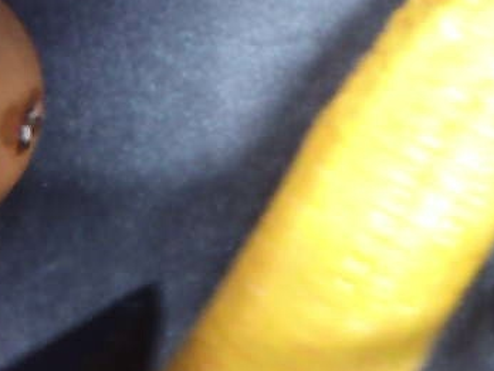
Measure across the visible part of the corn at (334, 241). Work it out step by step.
Actual size ≈ 3.8 cm
Edges: (269, 205), (454, 308)
Apparent size = sqrt((454 - 269)^2 + (308 - 205)^2) = 212 px
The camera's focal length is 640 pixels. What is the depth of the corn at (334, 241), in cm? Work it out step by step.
Depth = focal length * actual size / apparent size = 640 * 3.8 / 212 = 11.5 cm
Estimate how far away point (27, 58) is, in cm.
12.5
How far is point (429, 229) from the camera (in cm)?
10.6
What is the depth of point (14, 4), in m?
0.14
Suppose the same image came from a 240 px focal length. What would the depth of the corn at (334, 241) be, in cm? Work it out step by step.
Depth = focal length * actual size / apparent size = 240 * 3.8 / 212 = 4.3 cm
